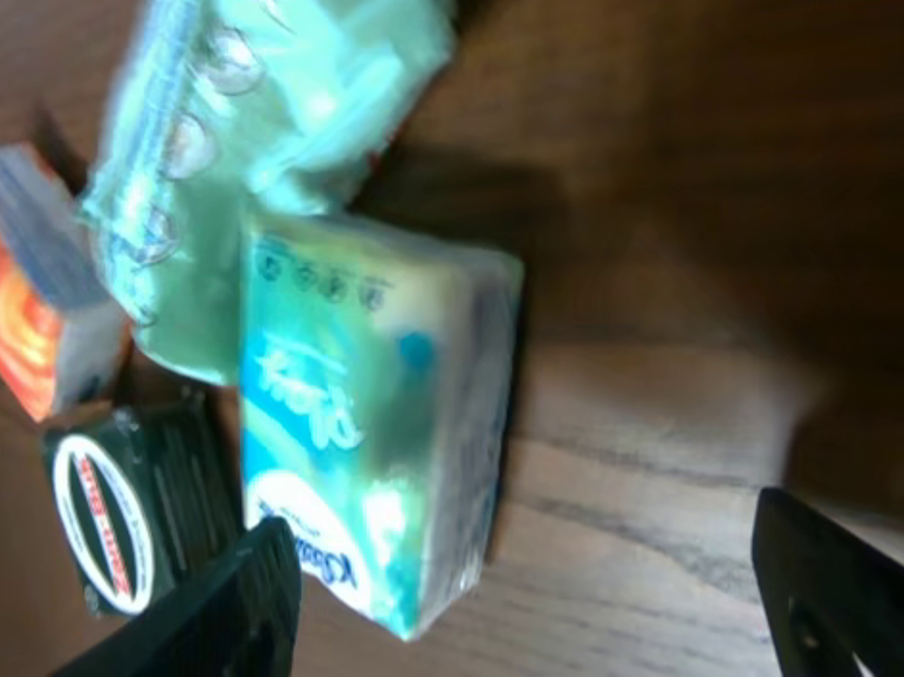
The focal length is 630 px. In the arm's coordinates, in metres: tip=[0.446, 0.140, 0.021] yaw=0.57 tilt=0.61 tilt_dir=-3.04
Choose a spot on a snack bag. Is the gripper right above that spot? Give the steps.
Snack bag: pixel (37, 311)
Where the gripper would land: (590, 487)
Error right in the picture ≈ -0.154 m
Error up in the picture ≈ 0.026 m
Picture right, in the arm's axes = (cos(yaw), sin(yaw)) = (cos(0.57), sin(0.57)) = (0.842, 0.540)
Picture up, in the arm's axes = (-sin(yaw), cos(yaw)) = (-0.540, 0.842)
Move = error right × picture right + error up × picture up = -0.154 × (0.842, 0.540) + 0.026 × (-0.540, 0.842) = (-0.144, -0.061) m
Goal = tip + move = (0.446, 0.140) + (-0.144, -0.061) = (0.302, 0.079) m
Length of the move = √((-0.144)² + (-0.061)²) = 0.156 m
Lined up (within 0.02 m)? 0.156 ≥ 0.02, so no
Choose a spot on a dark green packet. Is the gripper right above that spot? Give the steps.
Dark green packet: pixel (148, 505)
Where the gripper would land: (590, 487)
Error right in the picture ≈ -0.120 m
Error up in the picture ≈ -0.025 m
Picture right, in the arm's axes = (cos(yaw), sin(yaw)) = (cos(0.57), sin(0.57)) = (0.842, 0.540)
Picture up, in the arm's axes = (-sin(yaw), cos(yaw)) = (-0.540, 0.842)
Move = error right × picture right + error up × picture up = -0.120 × (0.842, 0.540) + (-0.025) × (-0.540, 0.842) = (-0.088, -0.086) m
Goal = tip + move = (0.446, 0.140) + (-0.088, -0.086) = (0.358, 0.054) m
Length of the move = √((-0.088)² + (-0.086)²) = 0.123 m
Lined up (within 0.02 m)? 0.123 ≥ 0.02, so no
